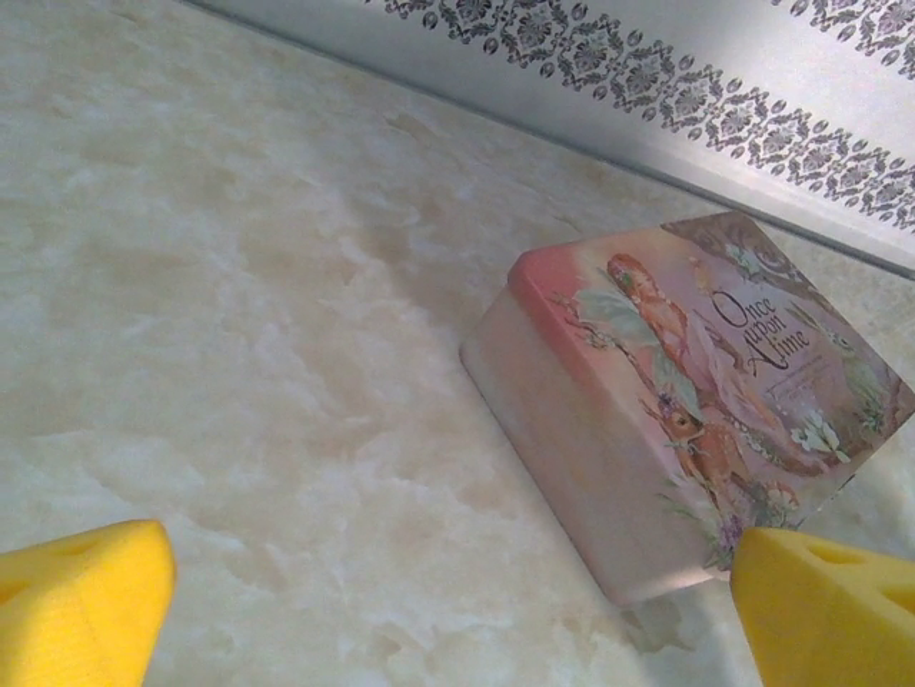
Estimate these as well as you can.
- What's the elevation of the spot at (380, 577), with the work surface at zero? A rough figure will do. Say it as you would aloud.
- Zero inches.
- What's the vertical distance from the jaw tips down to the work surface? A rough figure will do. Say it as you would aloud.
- Seven inches.
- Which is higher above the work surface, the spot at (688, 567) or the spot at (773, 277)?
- The spot at (773, 277).
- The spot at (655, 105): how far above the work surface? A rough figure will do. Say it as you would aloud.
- Two inches.
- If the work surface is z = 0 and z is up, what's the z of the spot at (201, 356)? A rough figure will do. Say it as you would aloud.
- Zero inches.
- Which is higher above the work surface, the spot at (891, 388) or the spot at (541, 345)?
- The spot at (891, 388).
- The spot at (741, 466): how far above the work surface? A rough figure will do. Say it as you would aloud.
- Three inches.
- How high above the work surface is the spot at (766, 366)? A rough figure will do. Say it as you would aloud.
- Three inches.
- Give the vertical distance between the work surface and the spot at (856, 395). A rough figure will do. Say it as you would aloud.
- Three inches.
